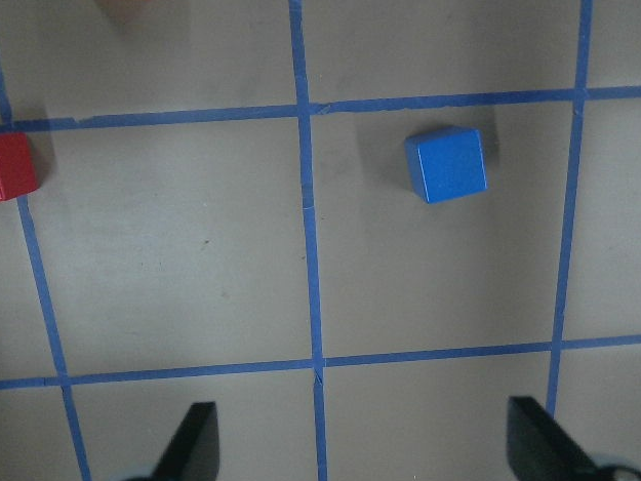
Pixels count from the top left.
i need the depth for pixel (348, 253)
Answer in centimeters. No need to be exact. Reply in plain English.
Around 44cm.
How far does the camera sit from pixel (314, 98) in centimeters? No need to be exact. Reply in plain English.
The depth is 40cm.
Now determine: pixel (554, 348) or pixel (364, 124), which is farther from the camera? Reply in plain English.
Pixel (554, 348) lies farther out.
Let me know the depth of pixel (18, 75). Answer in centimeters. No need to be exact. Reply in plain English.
Roughly 38cm from the viewpoint.
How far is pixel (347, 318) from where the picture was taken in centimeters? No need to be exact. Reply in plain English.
Roughly 46cm.
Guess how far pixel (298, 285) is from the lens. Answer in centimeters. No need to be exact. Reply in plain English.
It's about 44cm away.
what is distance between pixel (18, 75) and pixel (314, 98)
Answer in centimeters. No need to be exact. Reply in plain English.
I get 24cm.
